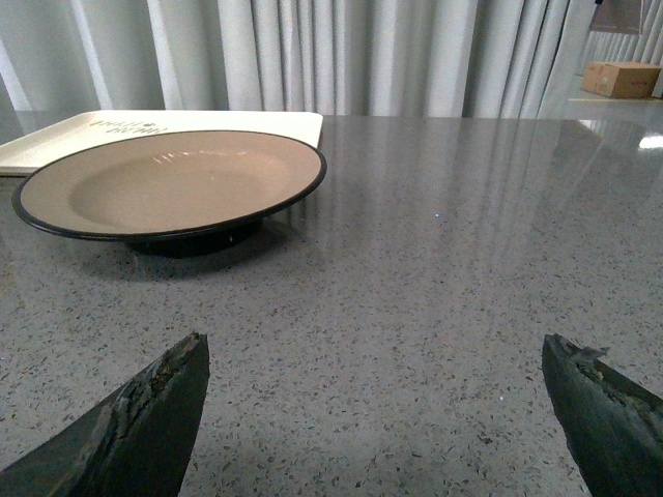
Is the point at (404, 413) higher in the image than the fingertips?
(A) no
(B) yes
A
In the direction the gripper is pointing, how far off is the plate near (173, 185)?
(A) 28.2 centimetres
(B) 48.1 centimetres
A
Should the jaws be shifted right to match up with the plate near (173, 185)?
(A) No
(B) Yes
A
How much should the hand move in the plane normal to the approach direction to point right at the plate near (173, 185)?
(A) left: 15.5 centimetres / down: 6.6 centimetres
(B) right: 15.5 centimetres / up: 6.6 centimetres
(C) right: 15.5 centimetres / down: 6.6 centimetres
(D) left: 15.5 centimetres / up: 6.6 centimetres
A
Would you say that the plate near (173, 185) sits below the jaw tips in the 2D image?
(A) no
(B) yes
A
